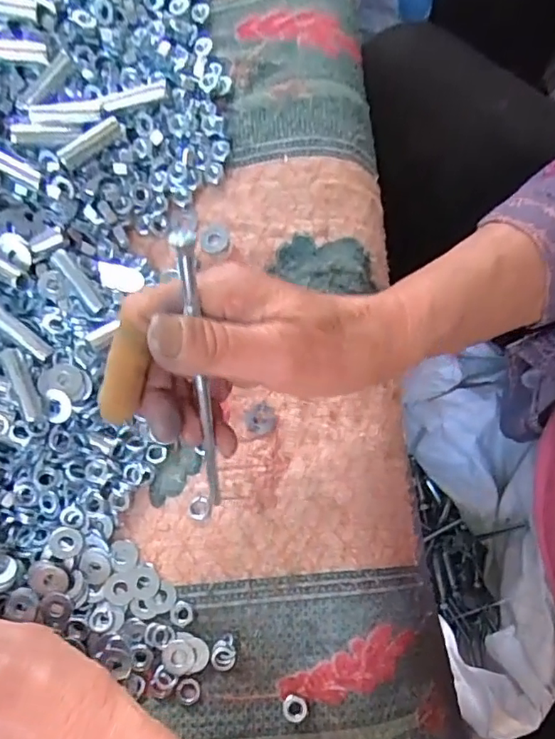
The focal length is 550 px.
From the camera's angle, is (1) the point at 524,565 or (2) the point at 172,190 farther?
(1) the point at 524,565

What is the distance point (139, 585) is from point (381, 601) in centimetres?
14.0

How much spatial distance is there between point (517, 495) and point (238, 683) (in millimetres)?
311

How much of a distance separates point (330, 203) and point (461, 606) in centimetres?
41.8

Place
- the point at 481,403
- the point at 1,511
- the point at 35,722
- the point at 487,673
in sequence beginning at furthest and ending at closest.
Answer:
the point at 481,403 → the point at 487,673 → the point at 1,511 → the point at 35,722

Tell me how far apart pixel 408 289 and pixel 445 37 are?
280 millimetres

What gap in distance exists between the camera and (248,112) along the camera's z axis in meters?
0.411

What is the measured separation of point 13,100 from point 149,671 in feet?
1.204

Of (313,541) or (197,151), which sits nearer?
(313,541)

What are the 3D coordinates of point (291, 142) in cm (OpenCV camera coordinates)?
(1.0, -13.8, 40.0)

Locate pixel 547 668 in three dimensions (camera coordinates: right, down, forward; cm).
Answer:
(19.8, 22.0, 36.5)

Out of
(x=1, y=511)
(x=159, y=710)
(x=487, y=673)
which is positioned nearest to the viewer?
(x=159, y=710)

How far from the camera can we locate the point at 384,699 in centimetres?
27.6

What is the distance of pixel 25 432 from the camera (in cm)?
32.7

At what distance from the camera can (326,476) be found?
0.321m

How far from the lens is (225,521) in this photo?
31.9 centimetres

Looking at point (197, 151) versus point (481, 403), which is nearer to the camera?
point (197, 151)

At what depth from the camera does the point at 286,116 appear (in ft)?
1.332

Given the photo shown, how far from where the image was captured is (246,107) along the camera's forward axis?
1.353 feet

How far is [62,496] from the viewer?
31.8 centimetres

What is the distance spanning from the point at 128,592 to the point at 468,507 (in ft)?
1.149

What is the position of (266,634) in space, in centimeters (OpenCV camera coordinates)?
(-0.6, 15.1, 28.8)

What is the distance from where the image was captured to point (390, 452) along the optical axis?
34.9 cm
